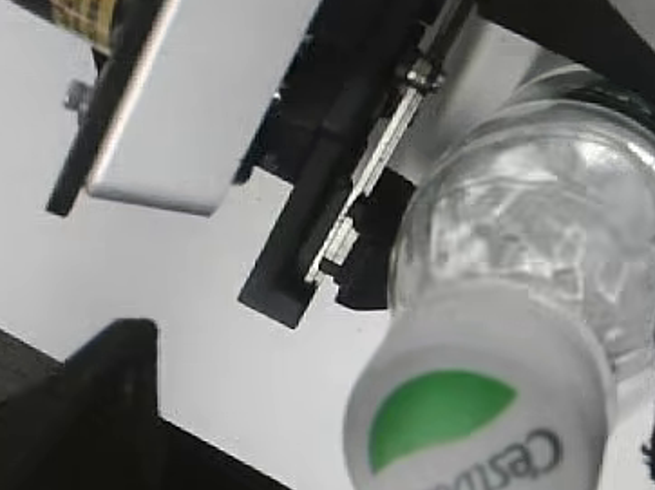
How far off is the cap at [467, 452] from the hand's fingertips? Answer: 23 mm
